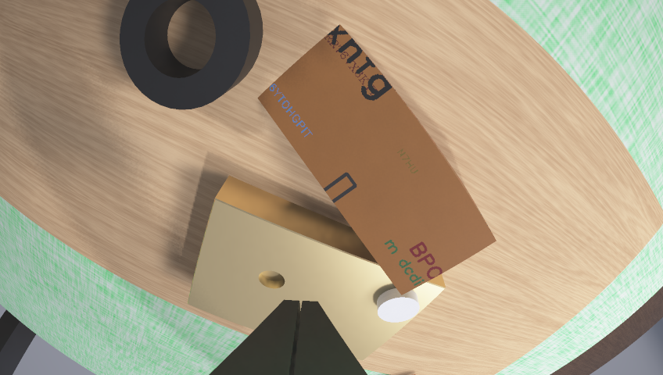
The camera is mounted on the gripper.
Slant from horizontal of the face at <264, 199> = 90°
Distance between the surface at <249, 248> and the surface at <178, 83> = 3 inches
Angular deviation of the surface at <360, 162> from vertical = 67°
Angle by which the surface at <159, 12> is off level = 90°
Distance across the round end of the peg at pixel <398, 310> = 1 inch
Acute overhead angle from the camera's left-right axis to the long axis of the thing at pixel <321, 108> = 49°
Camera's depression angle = 59°
